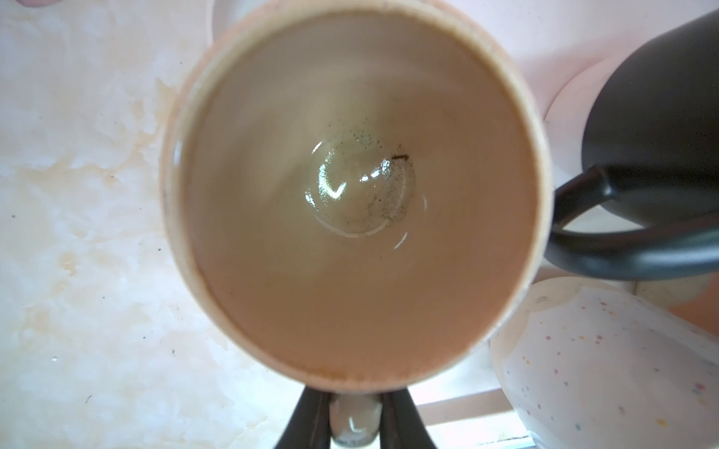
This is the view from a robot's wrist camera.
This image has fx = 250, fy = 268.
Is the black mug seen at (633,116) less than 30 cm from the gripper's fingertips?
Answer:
Yes
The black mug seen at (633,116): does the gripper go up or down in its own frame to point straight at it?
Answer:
Up
